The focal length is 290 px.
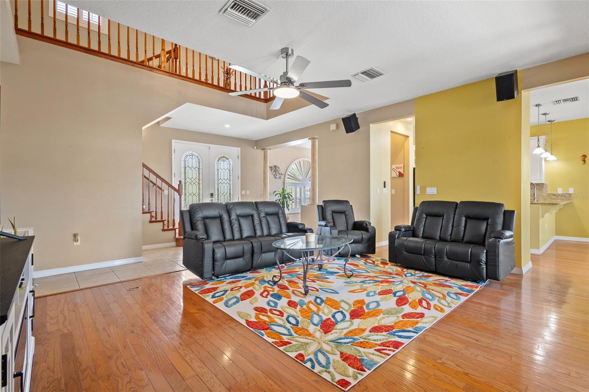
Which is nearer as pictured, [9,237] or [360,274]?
[9,237]

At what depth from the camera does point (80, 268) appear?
4441mm

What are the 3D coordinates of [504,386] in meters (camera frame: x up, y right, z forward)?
(-1.15, 1.27, 1.76)

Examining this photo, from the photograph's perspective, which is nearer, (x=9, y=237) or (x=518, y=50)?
(x=9, y=237)

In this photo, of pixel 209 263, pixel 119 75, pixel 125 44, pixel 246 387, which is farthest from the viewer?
pixel 125 44

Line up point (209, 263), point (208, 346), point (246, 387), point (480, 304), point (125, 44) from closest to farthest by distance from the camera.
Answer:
point (246, 387)
point (208, 346)
point (480, 304)
point (209, 263)
point (125, 44)

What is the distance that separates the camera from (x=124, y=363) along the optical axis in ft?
6.67

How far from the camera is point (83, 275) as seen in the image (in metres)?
4.17

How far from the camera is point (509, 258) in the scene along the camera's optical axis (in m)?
3.64

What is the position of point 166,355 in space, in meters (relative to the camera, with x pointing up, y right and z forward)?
(-1.16, -0.93, 2.13)

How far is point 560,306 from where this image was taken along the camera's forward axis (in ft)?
9.64

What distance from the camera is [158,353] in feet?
7.06

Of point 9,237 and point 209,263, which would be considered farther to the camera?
point 209,263

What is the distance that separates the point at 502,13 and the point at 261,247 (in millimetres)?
3751

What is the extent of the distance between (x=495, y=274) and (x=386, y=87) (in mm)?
3050

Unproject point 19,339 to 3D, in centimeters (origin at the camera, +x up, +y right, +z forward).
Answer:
(-71, -136, 144)

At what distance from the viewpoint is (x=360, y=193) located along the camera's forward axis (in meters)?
6.17

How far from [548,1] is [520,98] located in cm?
172

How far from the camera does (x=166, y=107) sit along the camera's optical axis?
5.24m

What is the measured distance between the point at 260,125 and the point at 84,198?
12.9ft

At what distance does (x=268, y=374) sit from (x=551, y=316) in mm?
2678

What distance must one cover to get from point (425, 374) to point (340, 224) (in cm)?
354

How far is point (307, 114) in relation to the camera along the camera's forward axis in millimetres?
6086
